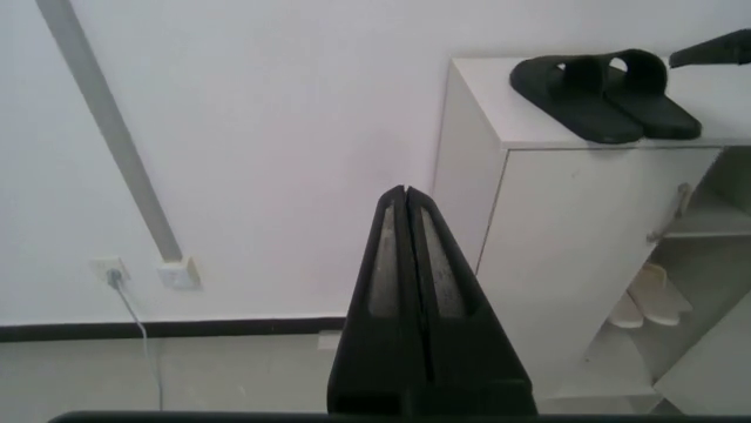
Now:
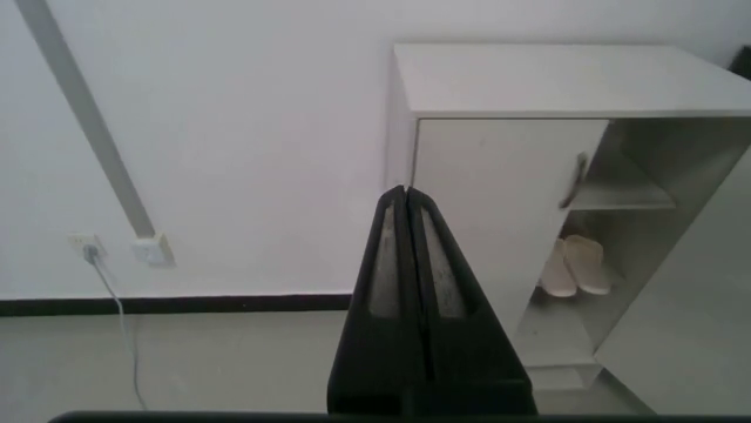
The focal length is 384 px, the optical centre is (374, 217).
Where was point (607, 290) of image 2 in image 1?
[676, 321]
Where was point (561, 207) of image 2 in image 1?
[650, 241]
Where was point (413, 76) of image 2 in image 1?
[488, 97]
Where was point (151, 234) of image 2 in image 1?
[179, 258]
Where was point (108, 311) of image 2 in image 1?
[131, 336]
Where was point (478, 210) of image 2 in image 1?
[558, 246]
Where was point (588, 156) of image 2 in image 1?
[691, 187]
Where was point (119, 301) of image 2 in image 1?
[141, 325]
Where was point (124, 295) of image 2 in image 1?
[148, 319]
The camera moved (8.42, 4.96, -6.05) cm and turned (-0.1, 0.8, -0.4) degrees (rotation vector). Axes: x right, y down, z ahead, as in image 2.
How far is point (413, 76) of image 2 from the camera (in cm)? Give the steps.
Match in image 1: (488, 97)
Lens distortion: small
Without the rotation = (488, 97) rotated by (0.1, -0.8, 0.4) degrees = (483, 98)
Disparity in x = 483 - 413 = 70 px
Pixels from centre = 483 - 374 = 109 px
Depth = (focal length × move right - pixels from centre × move ahead) / disparity = (384 × 8.42 - 109 × (-6.05)) / 70 = (3233.28 - (-659.45)) / 70 = 3892.73 / 70 = 55.6 cm
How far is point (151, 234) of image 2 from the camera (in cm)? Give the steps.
Match in image 1: (179, 258)
Lens distortion: small
Without the rotation = (179, 258) rotated by (0.1, -0.8, 0.4) degrees = (172, 256)
Disparity in y = 256 - 234 = 22 px
Pixels from centre = 256 - 217 = 39 px
Depth = (focal length × move down - pixels from centre × move ahead) / disparity = (384 × 4.96 - 39 × (-6.05)) / 22 = (1904.64 - (-235.95)) / 22 = 2140.59 / 22 = 97.3 cm
